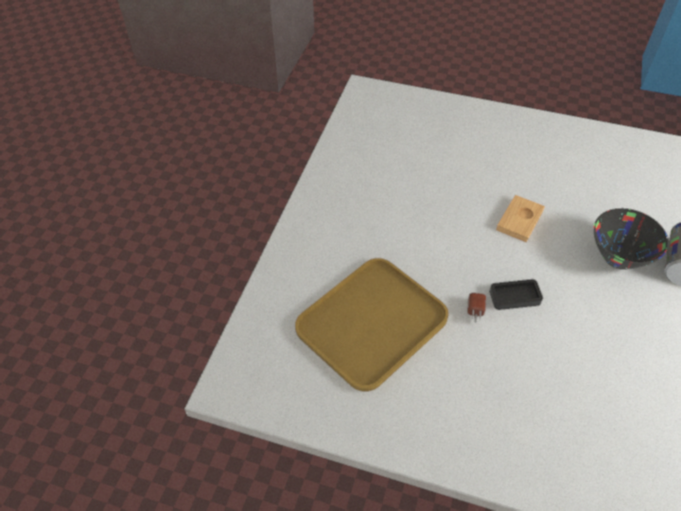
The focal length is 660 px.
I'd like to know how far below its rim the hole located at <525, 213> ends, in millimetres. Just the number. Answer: 9
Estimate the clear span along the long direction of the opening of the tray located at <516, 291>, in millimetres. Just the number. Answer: 76
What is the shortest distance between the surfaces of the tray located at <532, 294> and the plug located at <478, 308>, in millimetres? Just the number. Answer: 15
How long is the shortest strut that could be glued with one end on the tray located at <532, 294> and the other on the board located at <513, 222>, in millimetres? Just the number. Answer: 101
